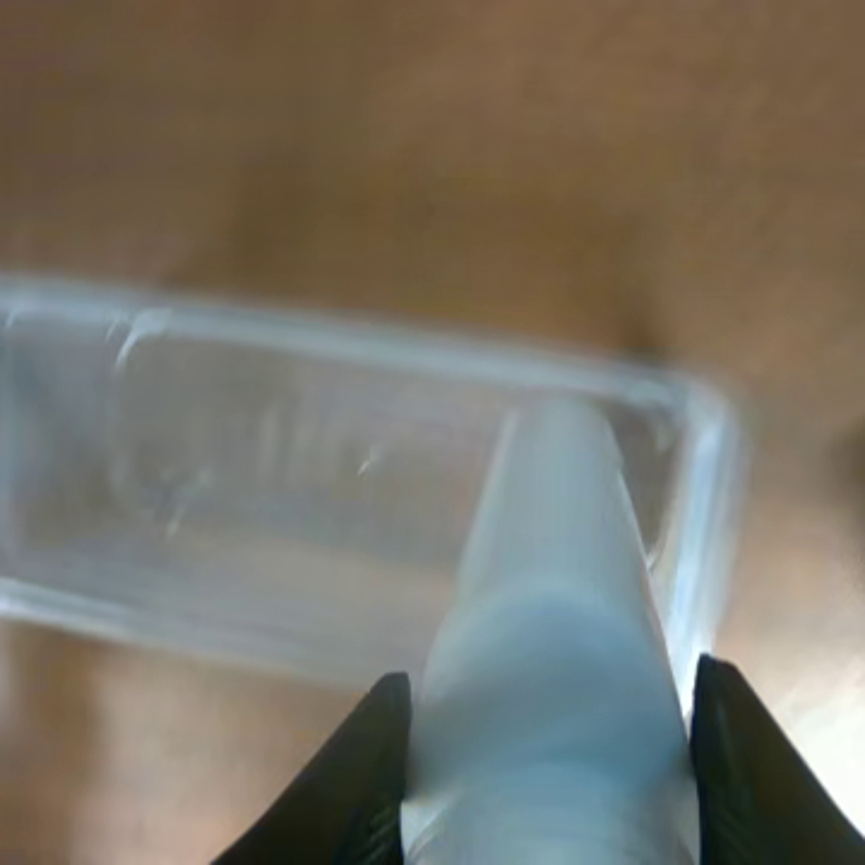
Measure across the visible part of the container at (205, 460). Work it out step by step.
True span ~ 19.1 cm
Edge pixels: (292, 672), (344, 320)
Span in pixels = sqrt((344 - 292)**2 + (672 - 320)**2) = 356 px
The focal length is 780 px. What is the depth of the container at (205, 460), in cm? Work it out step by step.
Distance from the camera = focal length * true span / span in pixels = 780 * 19.1 / 356 = 41.8 cm
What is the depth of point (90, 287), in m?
0.402
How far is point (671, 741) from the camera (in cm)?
8.0
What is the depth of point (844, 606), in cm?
36.8
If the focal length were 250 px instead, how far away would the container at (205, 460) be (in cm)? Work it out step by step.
Distance from the camera = focal length * true span / span in pixels = 250 * 19.1 / 356 = 13.4 cm
